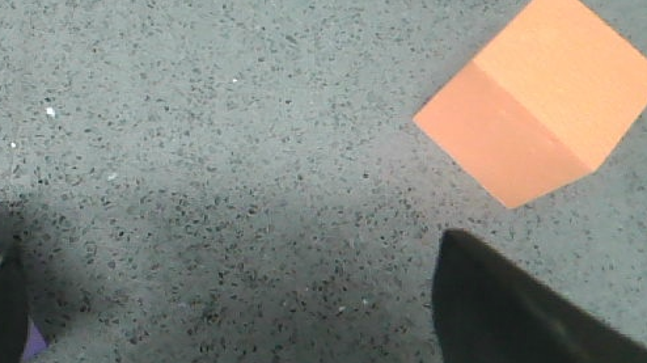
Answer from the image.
Operator: How far past the fingertips, in the pointing direction, is the orange cube (millimeters)? No need to be exact. Leave out the unit.
Robot: 135
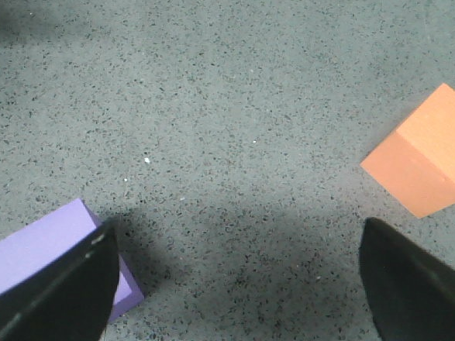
Operator: How far past the fingertips, in the pointing direction, is the block at pixel <26, 251> (millimeters)? No need to be exact. Leave out the unit.
Robot: 65
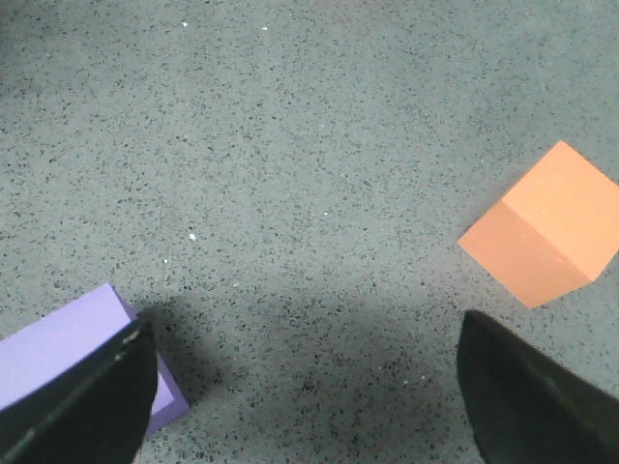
Operator: How far past the fingertips, in the pointing direction, is the block at pixel <37, 353> (millimeters)? No need to be exact. Leave out the unit.
Robot: 65
